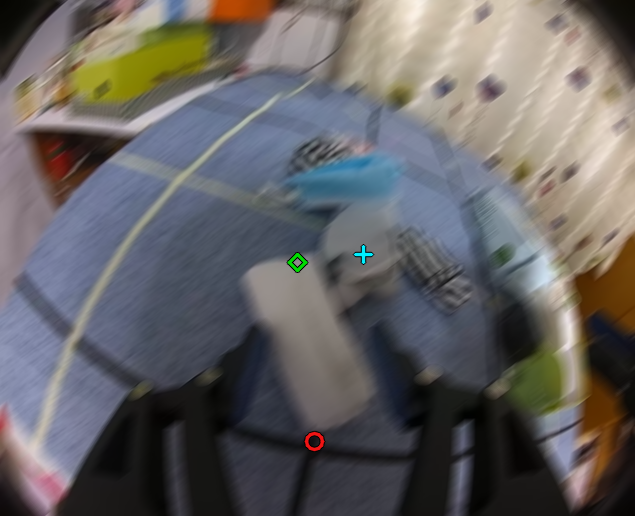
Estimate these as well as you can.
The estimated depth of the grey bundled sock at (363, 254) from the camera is 145 mm.
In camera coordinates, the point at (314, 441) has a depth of 111 mm.
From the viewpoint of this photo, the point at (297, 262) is 151 mm away.
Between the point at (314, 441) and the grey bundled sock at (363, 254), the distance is 114 mm.
